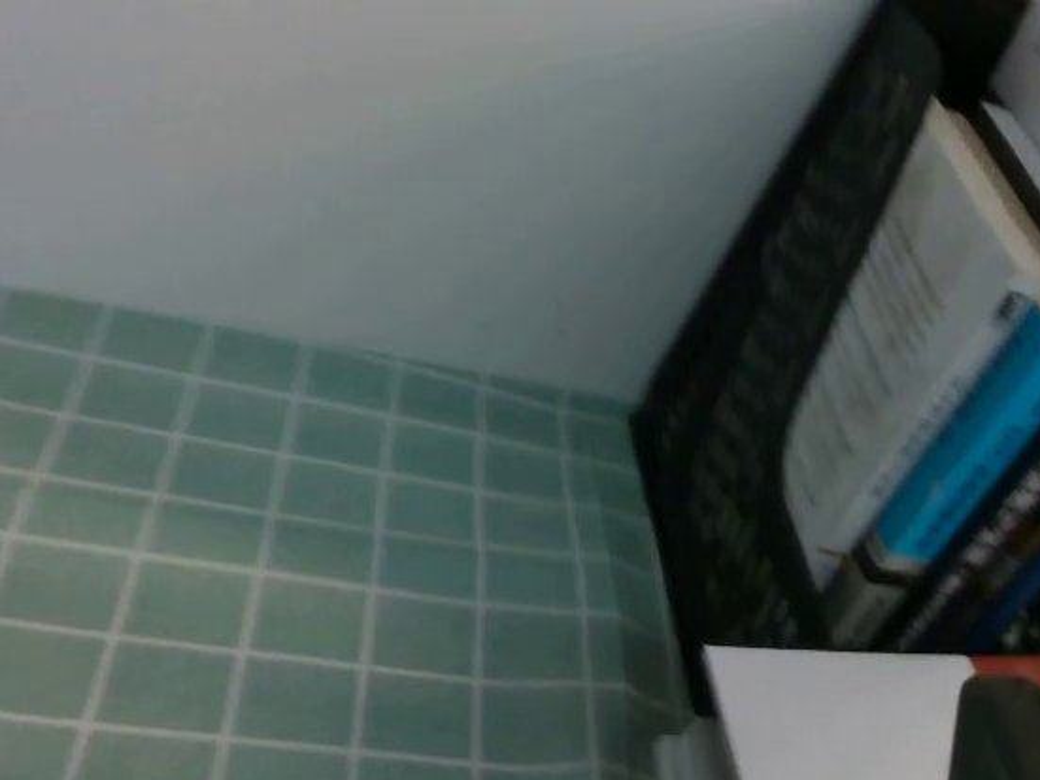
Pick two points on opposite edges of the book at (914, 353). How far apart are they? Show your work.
Physical span ≈ 16.4 cm
Edges: (813, 580), (992, 182)
Span in the image = √((992 − 813)² + (580 − 182)²) = 436 px
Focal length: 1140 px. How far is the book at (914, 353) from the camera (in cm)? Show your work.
Distance = focal length × physical span ÷ span in the image = 1140 × 16.4 ÷ 436 = 42.9 cm
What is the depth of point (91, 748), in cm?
40.3
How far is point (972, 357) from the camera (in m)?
0.392
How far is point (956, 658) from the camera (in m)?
0.441
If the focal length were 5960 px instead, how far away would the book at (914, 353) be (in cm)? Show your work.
Distance = focal length × physical span ÷ span in the image = 5960 × 16.4 ÷ 436 = 224.2 cm
